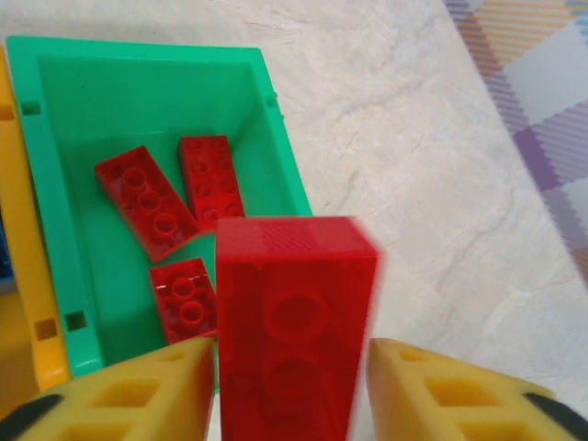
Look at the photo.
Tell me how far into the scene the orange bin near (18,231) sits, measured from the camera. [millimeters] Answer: ~136 millimeters
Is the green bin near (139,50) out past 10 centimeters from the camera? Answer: yes
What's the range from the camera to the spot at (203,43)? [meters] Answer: ~0.284 meters
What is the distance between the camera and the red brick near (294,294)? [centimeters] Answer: ~7.8 centimeters
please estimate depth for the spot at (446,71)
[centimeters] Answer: ~40.6 centimeters
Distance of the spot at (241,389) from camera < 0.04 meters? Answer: no
